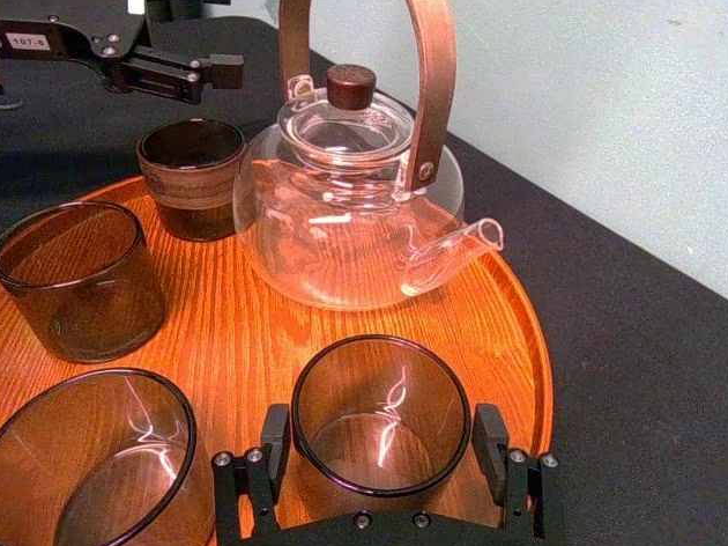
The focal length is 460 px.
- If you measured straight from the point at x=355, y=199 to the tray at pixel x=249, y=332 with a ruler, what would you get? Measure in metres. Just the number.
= 0.098
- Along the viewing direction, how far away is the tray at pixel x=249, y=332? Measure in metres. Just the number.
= 0.261
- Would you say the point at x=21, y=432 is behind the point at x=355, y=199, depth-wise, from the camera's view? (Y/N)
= N.
